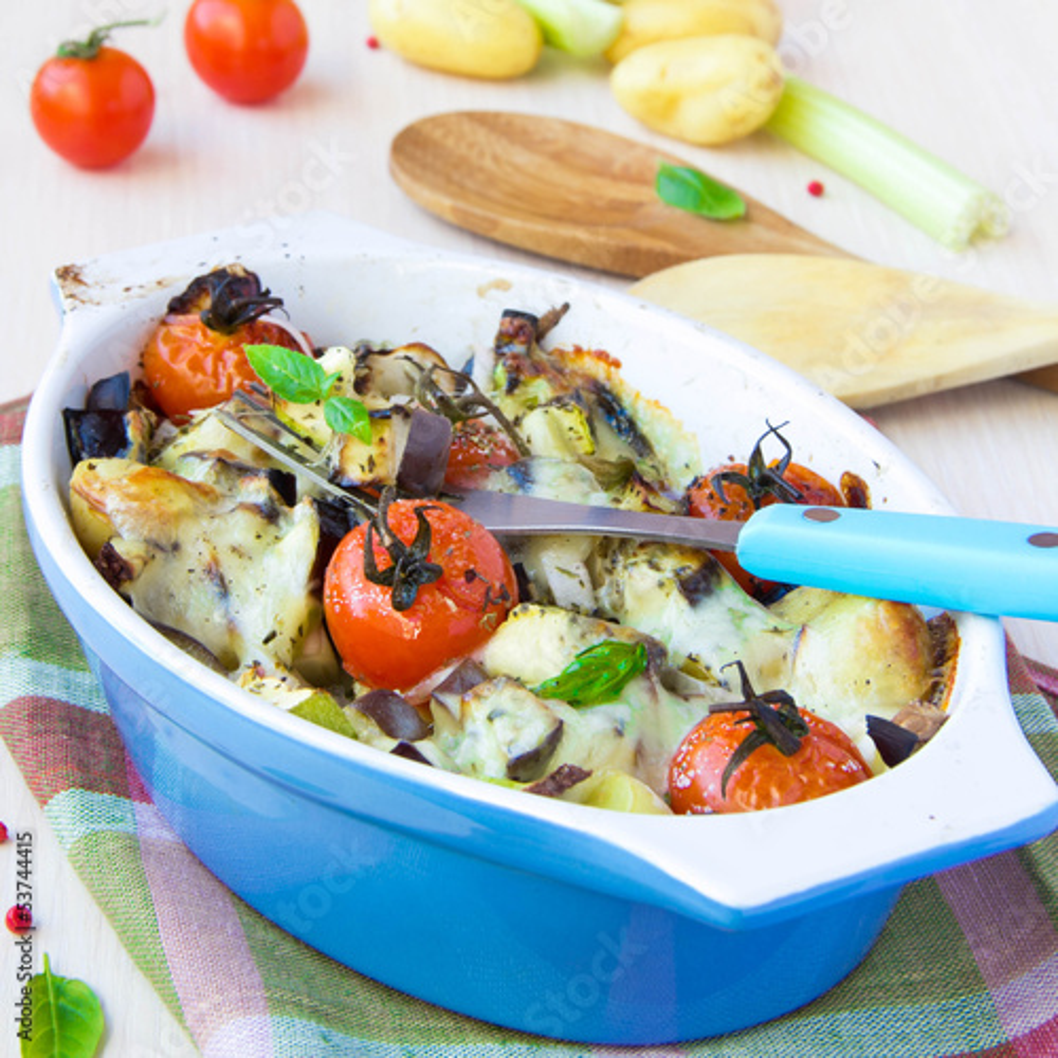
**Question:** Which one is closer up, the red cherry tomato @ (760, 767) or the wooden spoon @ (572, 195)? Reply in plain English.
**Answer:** Between the red cherry tomato @ (760, 767) and the wooden spoon @ (572, 195), the one more in the foreground is the red cherry tomato.

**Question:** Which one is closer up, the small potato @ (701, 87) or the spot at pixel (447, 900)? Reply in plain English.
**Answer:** Between the small potato @ (701, 87) and the spot at pixel (447, 900), the one more in the foreground is the spot at pixel (447, 900).

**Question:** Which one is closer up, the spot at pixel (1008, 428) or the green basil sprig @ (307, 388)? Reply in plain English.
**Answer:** Between the spot at pixel (1008, 428) and the green basil sprig @ (307, 388), the one more in the foreground is the green basil sprig @ (307, 388).

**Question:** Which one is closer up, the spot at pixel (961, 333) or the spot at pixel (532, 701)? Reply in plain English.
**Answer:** Between the spot at pixel (961, 333) and the spot at pixel (532, 701), the one more in the foreground is the spot at pixel (532, 701).

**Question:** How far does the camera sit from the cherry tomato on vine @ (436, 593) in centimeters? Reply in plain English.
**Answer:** In this image, the depth of the cherry tomato on vine @ (436, 593) is roughly 41.3 cm.

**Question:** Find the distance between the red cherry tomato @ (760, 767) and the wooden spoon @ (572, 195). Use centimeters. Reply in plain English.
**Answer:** The vector from the red cherry tomato @ (760, 767) to the wooden spoon @ (572, 195) has a length of 27.6 cm.

